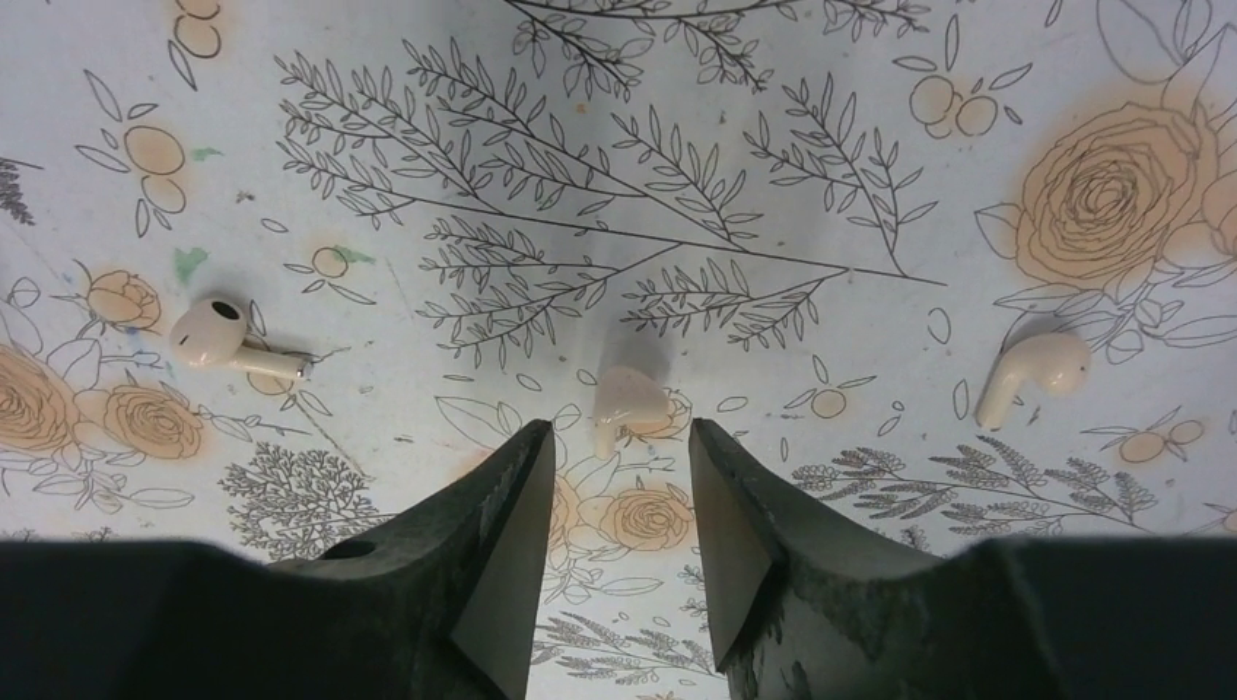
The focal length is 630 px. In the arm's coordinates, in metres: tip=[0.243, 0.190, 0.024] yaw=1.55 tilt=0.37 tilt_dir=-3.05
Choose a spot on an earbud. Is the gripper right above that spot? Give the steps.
Earbud: pixel (1049, 358)
Spot straight below the gripper: (624, 395)
Error right in the image ≈ 0.102 m
Error up in the image ≈ 0.015 m
Image right, in the arm's axes = (cos(yaw), sin(yaw)) = (cos(1.55), sin(1.55)) = (0.021, 1.000)
Image up, in the arm's axes = (-sin(yaw), cos(yaw)) = (-1.000, 0.021)
Move = error right × image right + error up × image up = 0.102 × (0.021, 1.000) + 0.015 × (-1.000, 0.021) = (-0.013, 0.102) m
Goal = tip + move = (0.243, 0.190) + (-0.013, 0.102) = (0.230, 0.292) m
Length of the move = √((-0.013)² + 0.102²) = 0.103 m
Lined up (within 0.02 m)? 0.103 ≥ 0.02, so no
